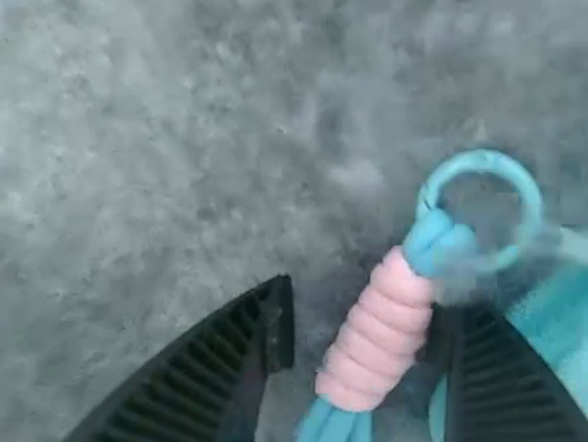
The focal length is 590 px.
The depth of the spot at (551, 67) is 108 mm.
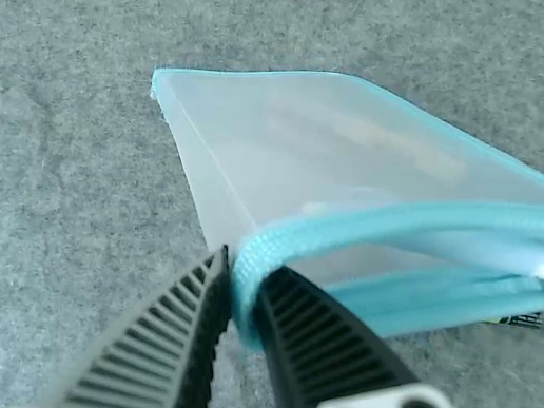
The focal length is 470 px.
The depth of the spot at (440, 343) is 259 mm.
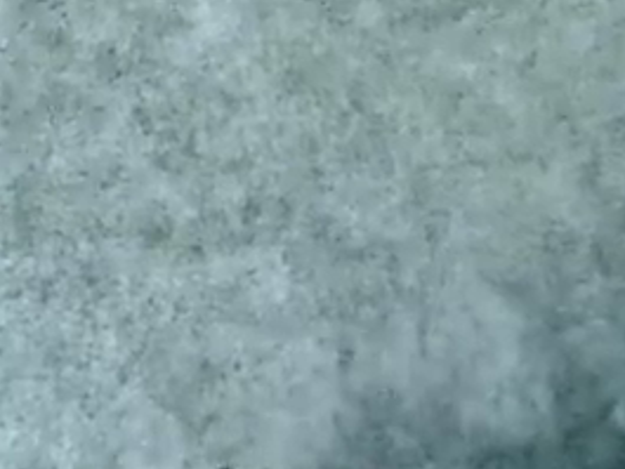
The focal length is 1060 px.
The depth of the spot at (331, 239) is 165 mm.
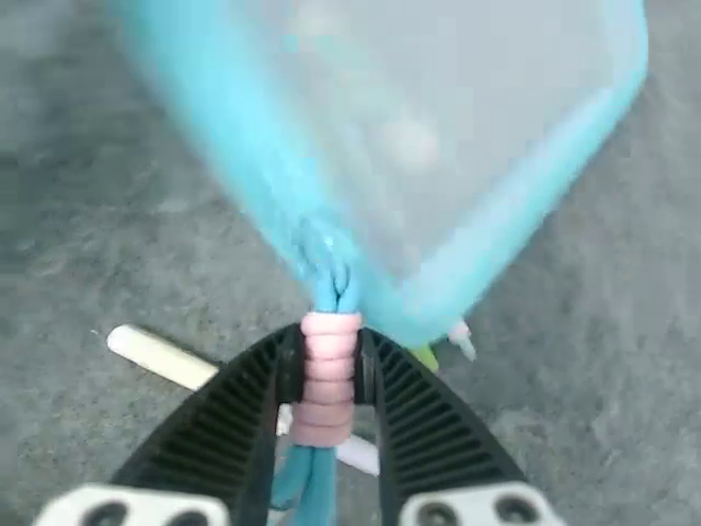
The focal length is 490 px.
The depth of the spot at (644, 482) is 262 mm.
